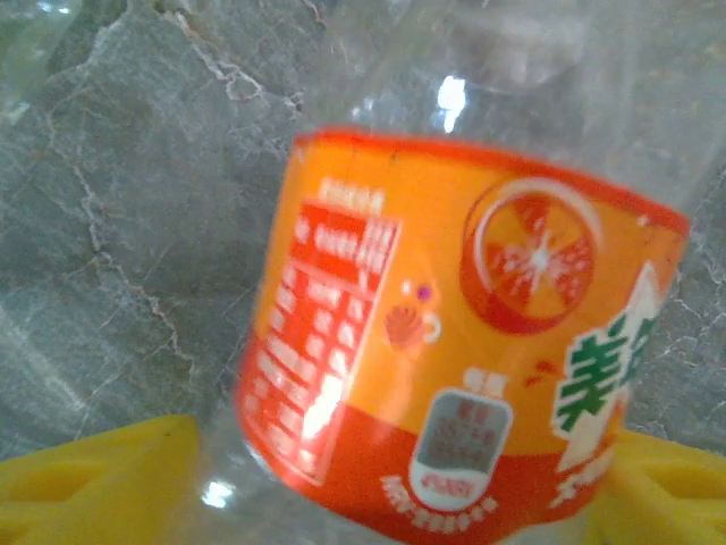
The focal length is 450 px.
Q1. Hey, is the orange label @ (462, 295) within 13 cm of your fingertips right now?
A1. yes

